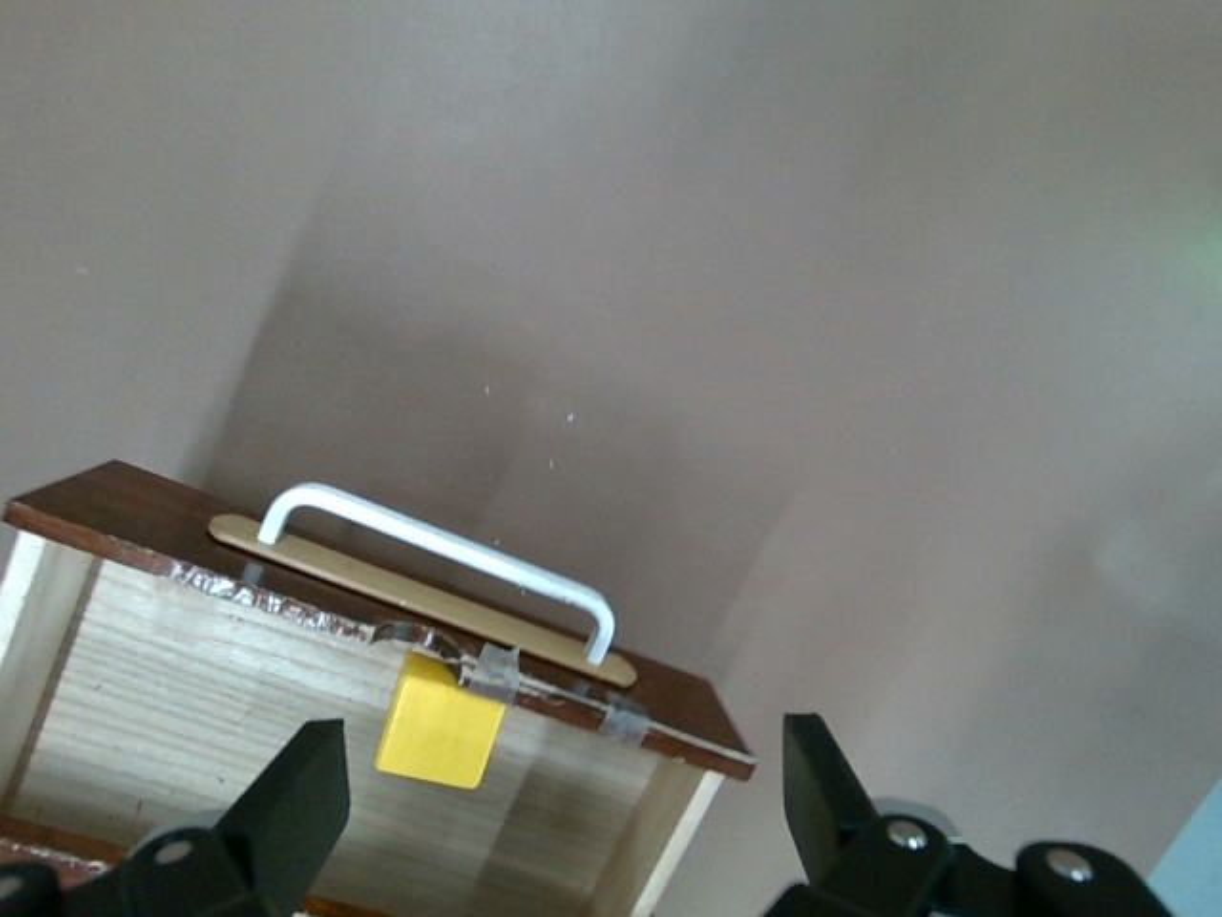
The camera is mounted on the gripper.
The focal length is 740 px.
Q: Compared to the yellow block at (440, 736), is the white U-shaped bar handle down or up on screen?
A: Up
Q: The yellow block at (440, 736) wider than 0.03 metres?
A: Yes
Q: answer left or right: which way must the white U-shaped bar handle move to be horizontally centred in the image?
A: Right
